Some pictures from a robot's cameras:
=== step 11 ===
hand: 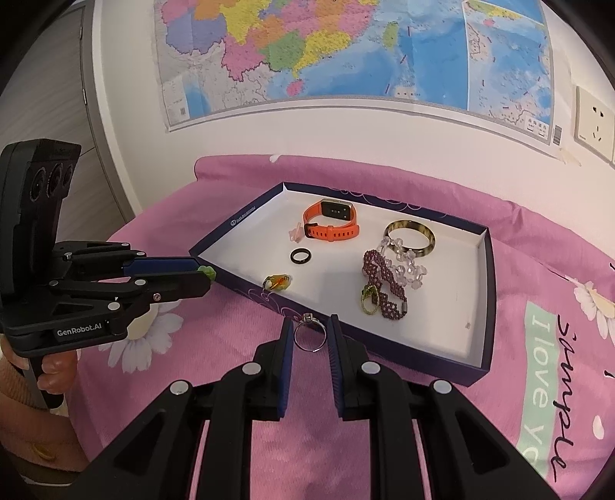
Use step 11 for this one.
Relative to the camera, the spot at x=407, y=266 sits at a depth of 22.1 cm.
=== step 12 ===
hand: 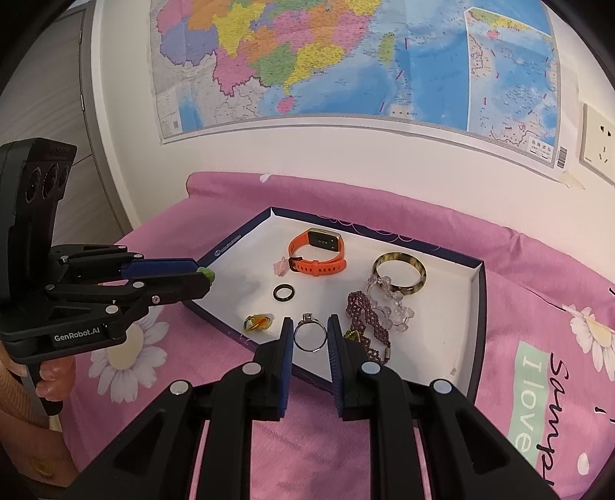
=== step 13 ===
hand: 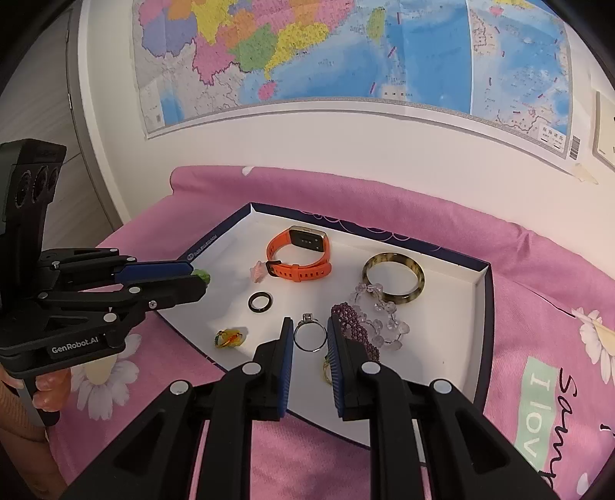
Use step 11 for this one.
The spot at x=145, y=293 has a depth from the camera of 10.9 cm.
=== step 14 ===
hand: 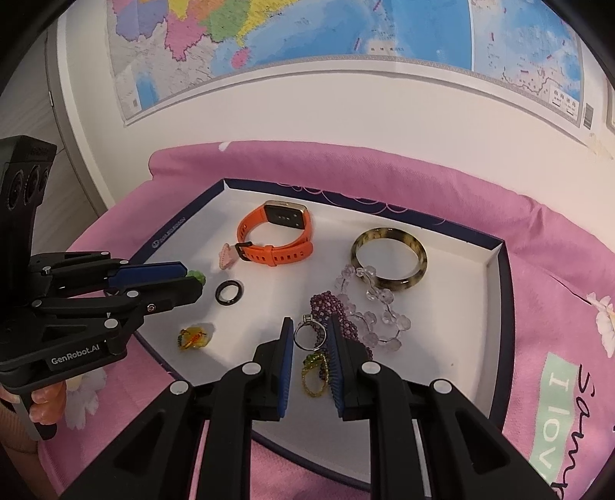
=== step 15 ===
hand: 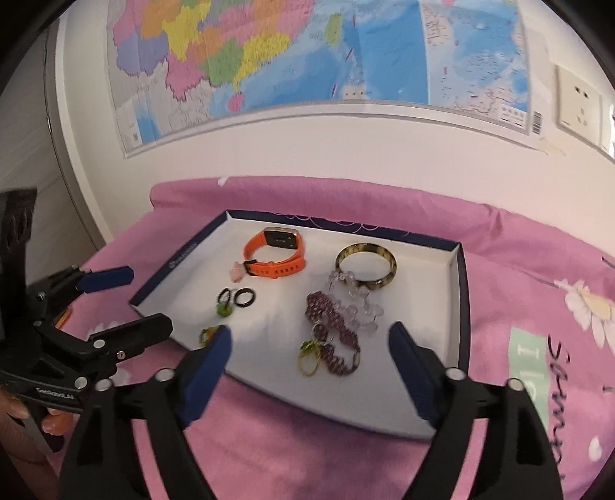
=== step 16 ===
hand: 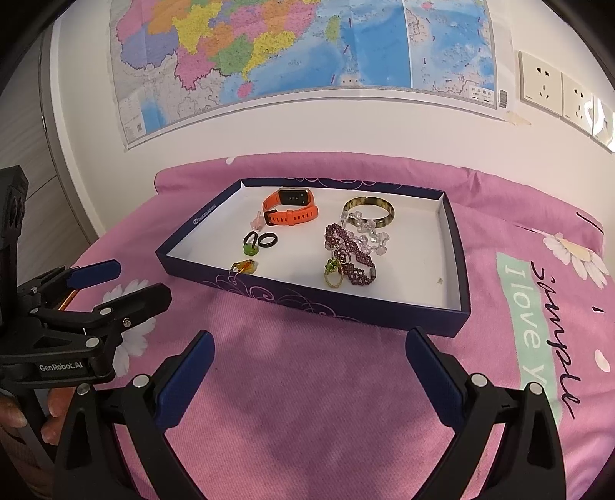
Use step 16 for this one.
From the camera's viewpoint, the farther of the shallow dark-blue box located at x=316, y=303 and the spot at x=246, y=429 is the shallow dark-blue box located at x=316, y=303.
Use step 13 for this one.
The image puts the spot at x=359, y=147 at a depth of 27.5 cm.
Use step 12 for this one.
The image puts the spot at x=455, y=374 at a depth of 15.6 cm.
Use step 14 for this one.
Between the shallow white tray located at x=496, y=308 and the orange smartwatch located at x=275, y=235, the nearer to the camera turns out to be the shallow white tray.
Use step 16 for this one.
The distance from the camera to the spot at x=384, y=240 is 22.1 cm.
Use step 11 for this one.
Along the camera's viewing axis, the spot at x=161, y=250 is 30.3 cm out.
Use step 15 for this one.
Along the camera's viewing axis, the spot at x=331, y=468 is 10.6 cm out.
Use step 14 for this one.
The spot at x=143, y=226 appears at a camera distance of 27.2 cm.
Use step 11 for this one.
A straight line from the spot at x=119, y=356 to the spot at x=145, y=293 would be 14.4 cm long.
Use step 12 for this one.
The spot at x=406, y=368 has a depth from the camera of 17.0 cm.
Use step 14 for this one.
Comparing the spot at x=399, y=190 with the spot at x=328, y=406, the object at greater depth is the spot at x=399, y=190.
